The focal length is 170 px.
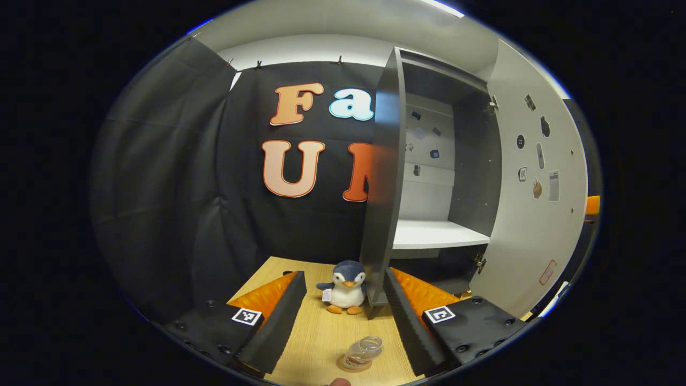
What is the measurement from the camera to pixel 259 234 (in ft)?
2.76

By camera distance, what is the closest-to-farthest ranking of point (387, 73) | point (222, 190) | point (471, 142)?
point (387, 73), point (471, 142), point (222, 190)

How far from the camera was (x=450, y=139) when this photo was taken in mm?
637

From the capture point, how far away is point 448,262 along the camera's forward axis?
1.865 ft

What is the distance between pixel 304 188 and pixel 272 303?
0.74 metres

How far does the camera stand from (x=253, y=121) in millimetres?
762

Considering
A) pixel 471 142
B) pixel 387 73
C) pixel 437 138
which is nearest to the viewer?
pixel 387 73

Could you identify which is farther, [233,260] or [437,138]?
[233,260]

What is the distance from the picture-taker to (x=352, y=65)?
2.542ft

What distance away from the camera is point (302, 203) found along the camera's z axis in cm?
80.5

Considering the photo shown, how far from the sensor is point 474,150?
505mm

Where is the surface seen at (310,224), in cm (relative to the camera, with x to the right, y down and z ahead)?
(-17.5, 16.0, 82.0)

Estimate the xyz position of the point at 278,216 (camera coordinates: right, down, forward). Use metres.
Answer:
(-0.340, 0.120, 0.821)

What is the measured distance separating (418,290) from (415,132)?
2.290ft

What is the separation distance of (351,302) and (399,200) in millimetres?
413

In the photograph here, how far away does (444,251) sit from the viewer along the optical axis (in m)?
0.62

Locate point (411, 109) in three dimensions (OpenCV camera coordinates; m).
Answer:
(0.281, -0.424, 0.626)

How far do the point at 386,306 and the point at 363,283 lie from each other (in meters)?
0.16

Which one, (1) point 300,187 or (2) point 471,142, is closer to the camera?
(2) point 471,142

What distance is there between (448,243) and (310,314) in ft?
1.60

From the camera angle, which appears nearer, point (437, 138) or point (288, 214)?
point (437, 138)

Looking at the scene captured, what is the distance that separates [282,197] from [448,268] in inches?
32.56

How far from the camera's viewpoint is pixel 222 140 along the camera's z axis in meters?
0.68
